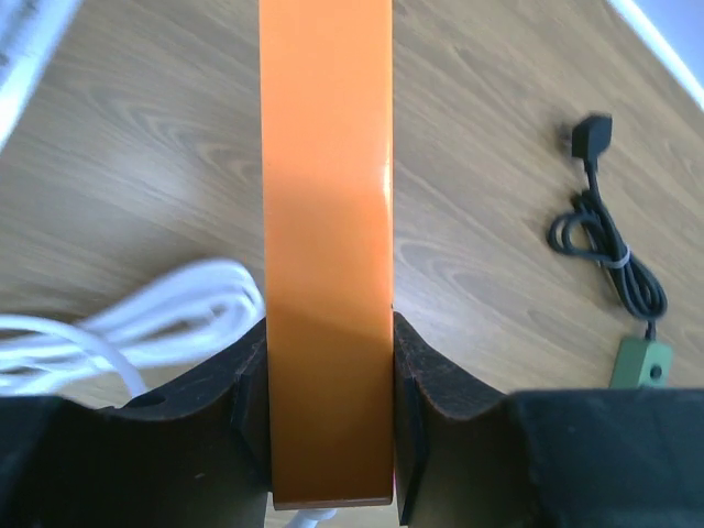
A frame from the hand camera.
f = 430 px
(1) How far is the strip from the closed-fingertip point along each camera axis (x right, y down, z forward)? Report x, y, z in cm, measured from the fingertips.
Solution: (-0.1, -6.7, -5.1)
